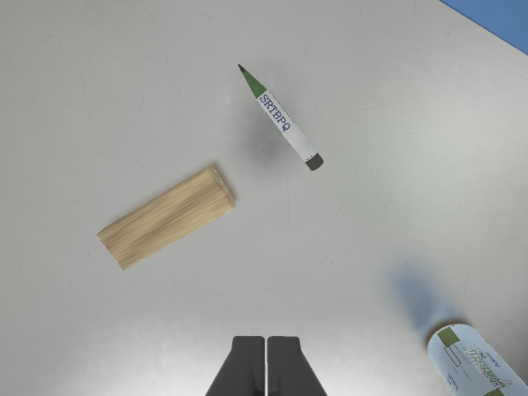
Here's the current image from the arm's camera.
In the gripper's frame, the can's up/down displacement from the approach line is 136 mm down.
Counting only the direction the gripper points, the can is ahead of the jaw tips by 157 mm.
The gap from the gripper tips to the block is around 219 mm.
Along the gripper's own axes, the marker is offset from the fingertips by 14 mm right, 64 mm up and 207 mm forward.
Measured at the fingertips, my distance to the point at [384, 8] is 278 mm.
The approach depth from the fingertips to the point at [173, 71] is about 219 mm.
